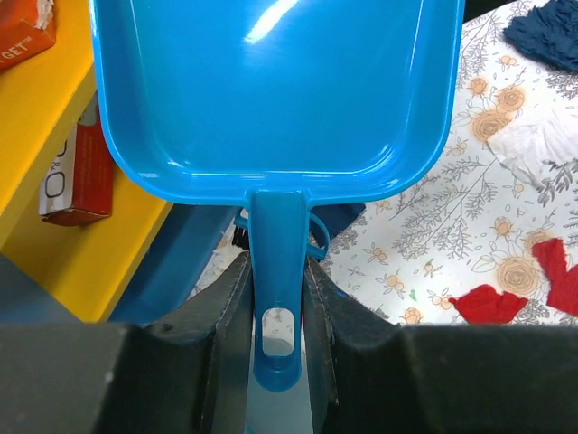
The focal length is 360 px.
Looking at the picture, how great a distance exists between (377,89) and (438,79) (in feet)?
0.071

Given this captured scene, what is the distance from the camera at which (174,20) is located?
0.415 feet

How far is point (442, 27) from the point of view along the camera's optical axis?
119mm

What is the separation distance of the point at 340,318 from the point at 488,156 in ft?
1.326

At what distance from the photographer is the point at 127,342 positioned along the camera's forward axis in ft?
0.115

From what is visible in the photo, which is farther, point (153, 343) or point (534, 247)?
point (534, 247)

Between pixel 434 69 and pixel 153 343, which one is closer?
pixel 153 343

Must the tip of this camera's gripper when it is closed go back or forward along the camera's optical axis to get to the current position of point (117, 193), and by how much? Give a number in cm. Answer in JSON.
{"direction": "forward", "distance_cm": 20.6}

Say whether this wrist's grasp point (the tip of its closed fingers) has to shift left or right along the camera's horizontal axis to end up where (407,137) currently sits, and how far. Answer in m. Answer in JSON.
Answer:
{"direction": "right", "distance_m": 0.048}

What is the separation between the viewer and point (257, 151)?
0.446 feet

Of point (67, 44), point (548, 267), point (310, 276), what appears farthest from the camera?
point (548, 267)

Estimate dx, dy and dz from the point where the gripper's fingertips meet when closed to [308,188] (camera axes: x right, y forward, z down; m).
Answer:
(0.011, -0.025, -0.029)

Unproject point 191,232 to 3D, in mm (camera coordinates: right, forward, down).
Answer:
(-122, 474, 17)

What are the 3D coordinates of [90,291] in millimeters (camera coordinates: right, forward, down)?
(-185, 339, 69)

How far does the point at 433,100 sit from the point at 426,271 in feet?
1.030

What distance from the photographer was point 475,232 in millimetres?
391

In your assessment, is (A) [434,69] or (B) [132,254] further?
(B) [132,254]

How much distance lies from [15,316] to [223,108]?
291 mm

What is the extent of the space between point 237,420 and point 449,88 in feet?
0.387

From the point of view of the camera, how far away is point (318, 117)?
0.134 metres

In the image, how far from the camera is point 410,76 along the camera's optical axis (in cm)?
13.0

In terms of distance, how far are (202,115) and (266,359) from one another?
9.4 centimetres

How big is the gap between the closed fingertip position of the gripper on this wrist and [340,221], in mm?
288

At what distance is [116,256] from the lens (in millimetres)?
339

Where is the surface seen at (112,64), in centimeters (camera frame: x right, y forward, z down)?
(-5.5, 11.4, -5.1)

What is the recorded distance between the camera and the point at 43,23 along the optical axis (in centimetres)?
21.9

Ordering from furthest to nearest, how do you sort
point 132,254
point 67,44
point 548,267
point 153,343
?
point 548,267 > point 132,254 > point 67,44 > point 153,343
